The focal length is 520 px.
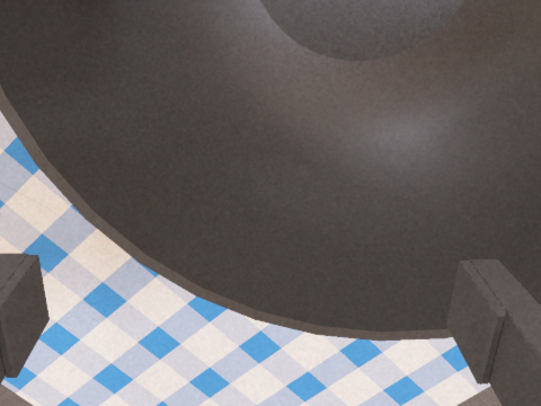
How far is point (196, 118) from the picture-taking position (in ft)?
0.520

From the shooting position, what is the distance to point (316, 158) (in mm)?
172

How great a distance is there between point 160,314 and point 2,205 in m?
0.080

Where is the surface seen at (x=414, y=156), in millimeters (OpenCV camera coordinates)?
(48, -16, 172)

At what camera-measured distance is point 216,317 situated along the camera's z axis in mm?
231

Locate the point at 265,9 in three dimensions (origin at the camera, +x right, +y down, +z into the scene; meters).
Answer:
(-0.002, -0.064, 0.168)

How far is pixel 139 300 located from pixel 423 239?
12.8cm

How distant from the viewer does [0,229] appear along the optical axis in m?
0.209

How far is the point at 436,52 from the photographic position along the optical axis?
0.174 m

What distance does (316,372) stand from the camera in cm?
24.6

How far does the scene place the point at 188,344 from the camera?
23.8 centimetres

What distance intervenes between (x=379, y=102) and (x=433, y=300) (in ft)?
0.234

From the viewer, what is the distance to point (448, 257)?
15.2 centimetres

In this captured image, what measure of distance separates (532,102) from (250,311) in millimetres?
109
